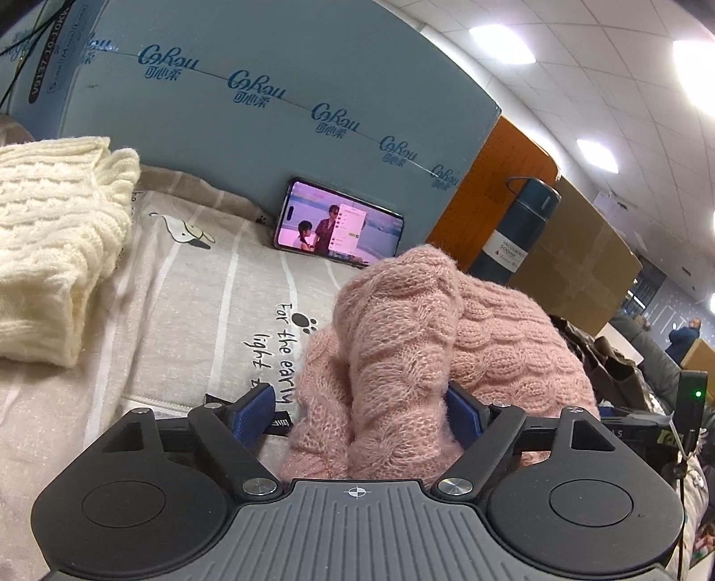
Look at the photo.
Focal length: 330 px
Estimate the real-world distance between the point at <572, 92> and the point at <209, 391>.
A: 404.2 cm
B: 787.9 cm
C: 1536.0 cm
A: 404.2 cm
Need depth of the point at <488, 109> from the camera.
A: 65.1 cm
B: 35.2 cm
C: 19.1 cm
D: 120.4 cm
B: 35.2 cm
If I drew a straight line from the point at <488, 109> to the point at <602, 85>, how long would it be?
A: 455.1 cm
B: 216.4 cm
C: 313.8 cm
C: 313.8 cm
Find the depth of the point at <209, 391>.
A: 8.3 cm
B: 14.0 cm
B: 14.0 cm
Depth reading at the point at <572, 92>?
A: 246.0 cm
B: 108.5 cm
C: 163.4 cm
A: 246.0 cm
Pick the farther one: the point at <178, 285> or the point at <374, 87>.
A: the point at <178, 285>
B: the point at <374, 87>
B: the point at <374, 87>
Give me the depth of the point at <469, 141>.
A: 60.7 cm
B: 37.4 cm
B: 37.4 cm
